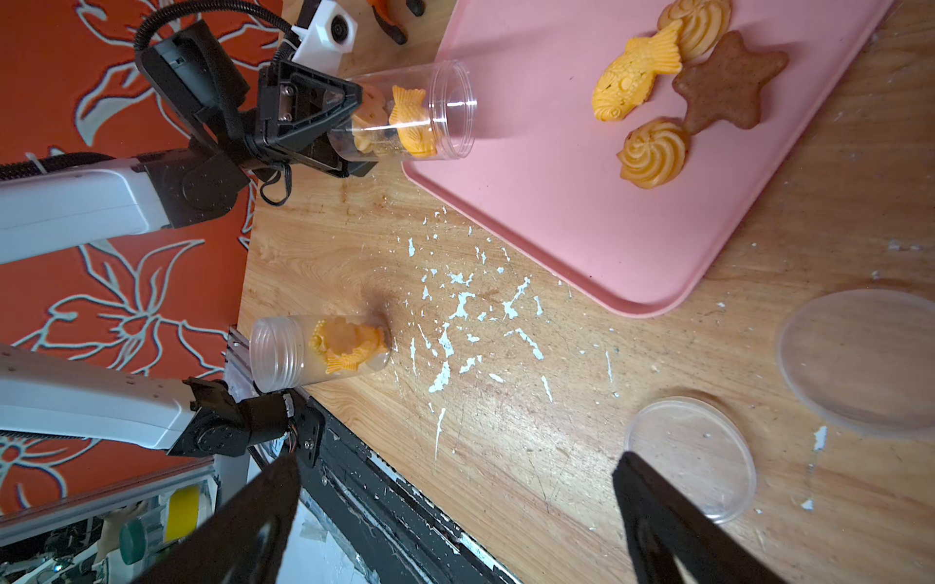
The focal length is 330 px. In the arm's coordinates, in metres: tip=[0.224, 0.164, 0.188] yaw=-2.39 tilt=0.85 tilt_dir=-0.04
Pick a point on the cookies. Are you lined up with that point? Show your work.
Cookies: pixel (410, 120)
Where the gripper would land if it went straight down: (614, 385)
Gap right in the image ≈ -0.131 m
Gap up in the image ≈ 0.195 m
Image right, in the arm's axes = (cos(yaw), sin(yaw)) = (cos(-2.39), sin(-2.39)) = (-0.731, -0.683)
Image up, in the arm's axes = (-sin(yaw), cos(yaw)) = (0.683, -0.731)
Move = gap right · image right + gap up · image up = -0.131 · (-0.731, -0.683) + 0.195 · (0.683, -0.731) = (0.229, -0.053) m
Target = tip + move = (0.224, 0.164) + (0.229, -0.053) = (0.453, 0.111) m
Distance to move = √(0.229² + (-0.053)²) = 0.235 m
Lined up (within 0.02 m)? 0.235 ≥ 0.02, so no
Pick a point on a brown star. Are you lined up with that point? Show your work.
Brown star: pixel (726, 86)
Where the gripper would land if it went straight down: (614, 385)
Gap right in the image ≈ 0.071 m
Gap up in the image ≈ 0.167 m
Image right, in the arm's axes = (cos(yaw), sin(yaw)) = (cos(-2.39), sin(-2.39)) = (-0.731, -0.683)
Image up, in the arm's axes = (-sin(yaw), cos(yaw)) = (0.683, -0.731)
Move = gap right · image right + gap up · image up = 0.071 · (-0.731, -0.683) + 0.167 · (0.683, -0.731) = (0.062, -0.171) m
Target = tip + move = (0.224, 0.164) + (0.062, -0.171) = (0.286, -0.007) m
Distance to move = √(0.062² + (-0.171)²) = 0.182 m
Lined up (within 0.02 m)? 0.182 ≥ 0.02, so no
